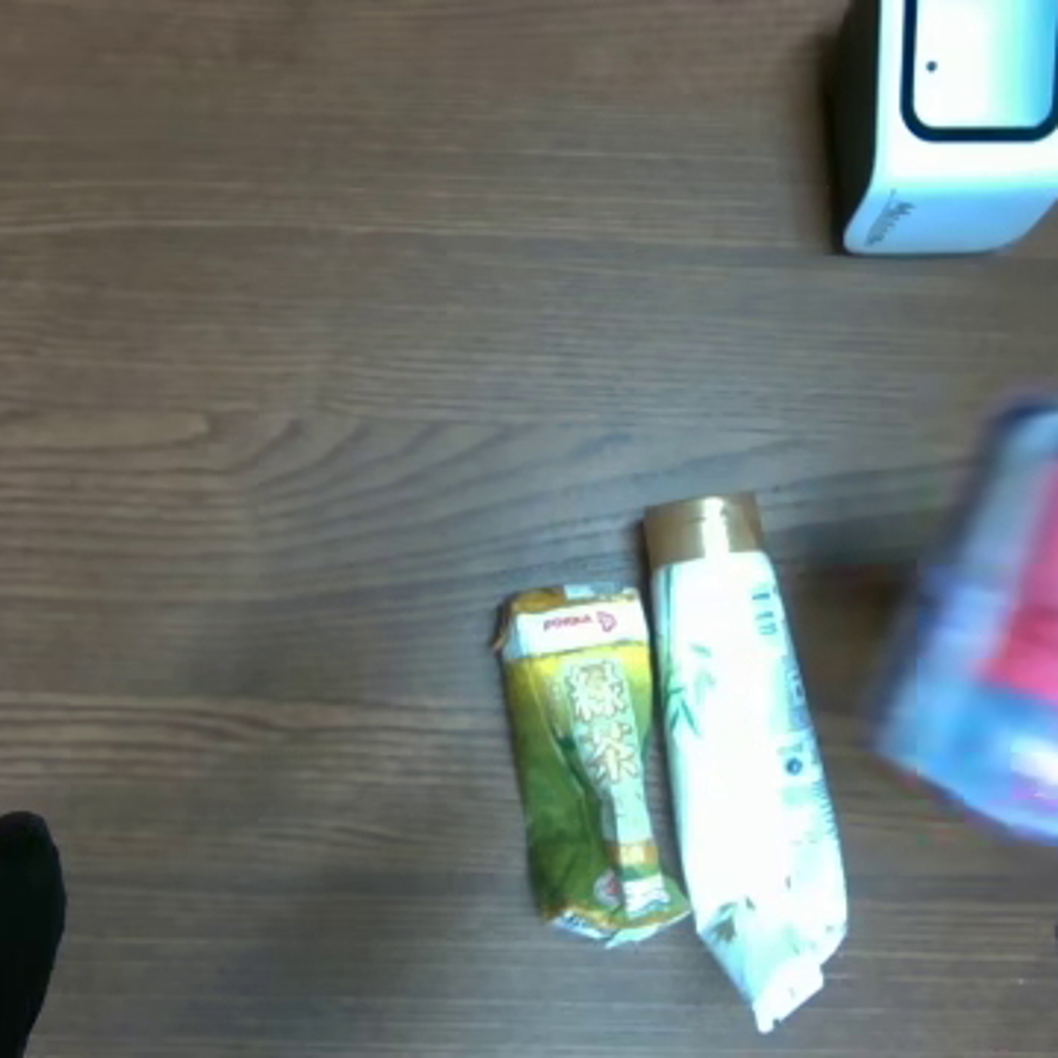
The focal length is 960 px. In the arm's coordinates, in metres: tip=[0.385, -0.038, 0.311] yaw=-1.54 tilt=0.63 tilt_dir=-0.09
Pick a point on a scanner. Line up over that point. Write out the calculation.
Scanner: pixel (959, 119)
Where the gripper would land: (474, 736)
Error right in the picture ≈ 0.194 m
Error up in the picture ≈ 0.255 m
Picture right, in the arm's axes = (cos(yaw), sin(yaw)) = (cos(-1.54), sin(-1.54)) = (0.031, -1.000)
Picture up, in the arm's axes = (-sin(yaw), cos(yaw)) = (1.000, 0.031)
Move = error right · picture right + error up · picture up = 0.194 · (0.031, -1.000) + 0.255 · (1.000, 0.031) = (0.261, -0.186) m
Goal = tip + move = (0.385, -0.038) + (0.261, -0.186) = (0.646, -0.224) m
Distance to move = √(0.261² + (-0.186)²) = 0.320 m
Already lined up (within 0.02 m)? 0.320 ≥ 0.02, so no
